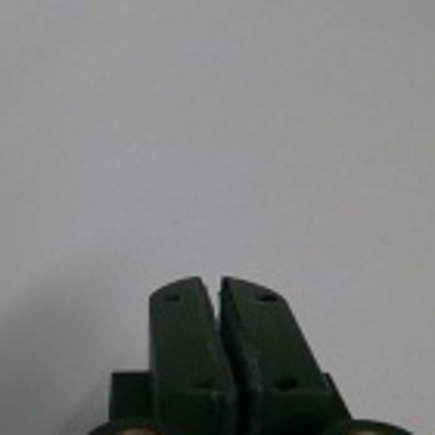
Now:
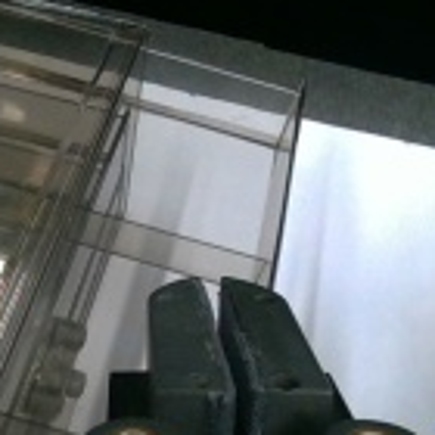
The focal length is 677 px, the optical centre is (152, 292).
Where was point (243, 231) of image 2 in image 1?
out of view
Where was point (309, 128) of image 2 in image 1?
out of view
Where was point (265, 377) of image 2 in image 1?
on the gripper
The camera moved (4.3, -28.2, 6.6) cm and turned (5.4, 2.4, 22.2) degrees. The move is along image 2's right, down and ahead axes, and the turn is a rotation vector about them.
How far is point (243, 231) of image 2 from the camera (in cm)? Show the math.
Match in image 1: out of view, so can't triangulate
Depth ≈ 32.8 cm
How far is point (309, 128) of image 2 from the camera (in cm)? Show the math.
Match in image 1: out of view, so can't triangulate
Depth ≈ 37.2 cm
